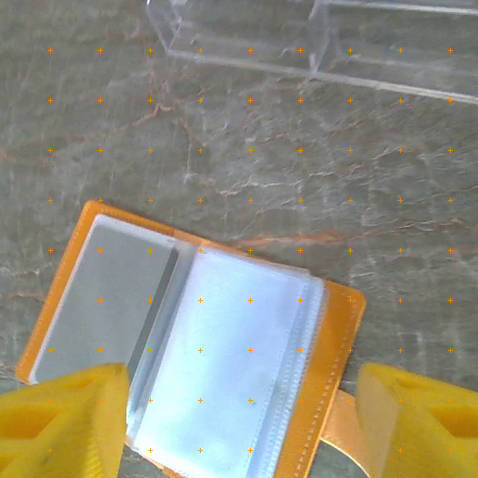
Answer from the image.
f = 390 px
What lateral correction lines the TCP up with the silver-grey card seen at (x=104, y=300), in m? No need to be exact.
Taken left-right from the claw, the silver-grey card seen at (x=104, y=300) is located 0.07 m left.
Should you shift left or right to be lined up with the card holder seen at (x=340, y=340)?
Relative to my fingers, the card holder seen at (x=340, y=340) is on my right.
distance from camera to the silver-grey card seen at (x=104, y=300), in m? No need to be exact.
Along the camera's viewing axis, the silver-grey card seen at (x=104, y=300) is 0.20 m out.
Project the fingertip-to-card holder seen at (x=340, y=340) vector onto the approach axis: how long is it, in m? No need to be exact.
In the pointing direction, the distance still to close between the jaws and the card holder seen at (x=340, y=340) is 0.06 m.
